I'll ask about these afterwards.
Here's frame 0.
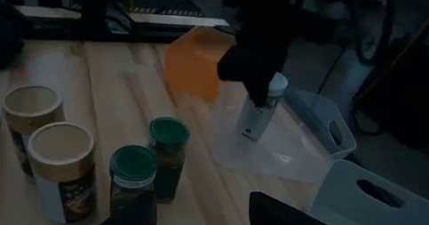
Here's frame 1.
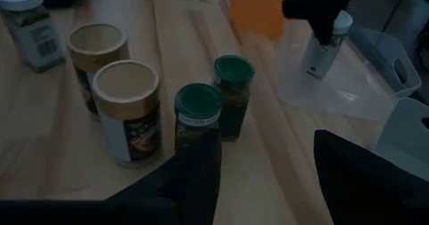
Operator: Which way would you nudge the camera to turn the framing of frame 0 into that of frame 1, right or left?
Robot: left
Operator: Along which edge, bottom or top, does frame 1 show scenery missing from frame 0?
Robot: bottom
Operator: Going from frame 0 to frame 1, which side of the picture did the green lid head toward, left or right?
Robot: right
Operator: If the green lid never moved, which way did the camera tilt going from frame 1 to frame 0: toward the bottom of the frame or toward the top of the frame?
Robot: toward the top of the frame
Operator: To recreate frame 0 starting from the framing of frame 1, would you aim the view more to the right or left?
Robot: right
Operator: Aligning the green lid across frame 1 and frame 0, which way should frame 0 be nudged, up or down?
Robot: up
